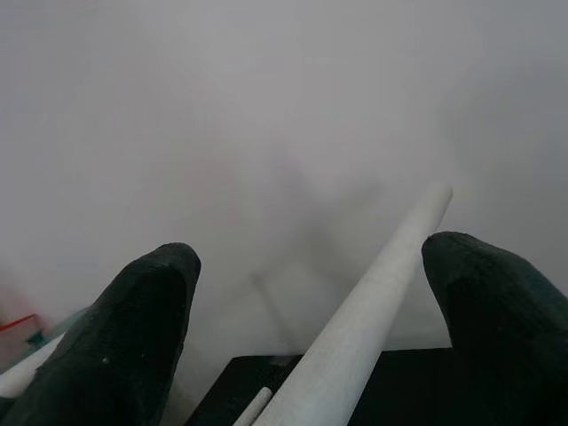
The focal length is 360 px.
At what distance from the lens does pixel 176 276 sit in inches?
3.25

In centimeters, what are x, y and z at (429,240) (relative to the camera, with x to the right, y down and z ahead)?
(4.0, 0.7, 10.0)

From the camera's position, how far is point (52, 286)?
83.0 centimetres

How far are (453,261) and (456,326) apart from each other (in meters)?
0.015

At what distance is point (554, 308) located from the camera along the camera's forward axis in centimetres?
6.3

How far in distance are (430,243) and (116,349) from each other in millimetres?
79

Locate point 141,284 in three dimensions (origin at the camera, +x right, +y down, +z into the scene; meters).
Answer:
(-0.029, 0.014, 0.073)

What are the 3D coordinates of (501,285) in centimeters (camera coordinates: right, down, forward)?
(4.1, 1.3, 6.9)

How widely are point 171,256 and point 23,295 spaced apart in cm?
100.4

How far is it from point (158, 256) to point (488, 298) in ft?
0.232

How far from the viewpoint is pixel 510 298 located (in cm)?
6.6

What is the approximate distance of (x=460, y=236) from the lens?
0.093 m

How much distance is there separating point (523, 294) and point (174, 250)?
0.252 feet

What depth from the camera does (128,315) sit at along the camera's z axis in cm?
6.7

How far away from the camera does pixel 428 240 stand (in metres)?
0.101

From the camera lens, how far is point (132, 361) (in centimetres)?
6.3

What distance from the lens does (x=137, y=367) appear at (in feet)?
0.207

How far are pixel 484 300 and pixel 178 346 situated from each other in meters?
0.066
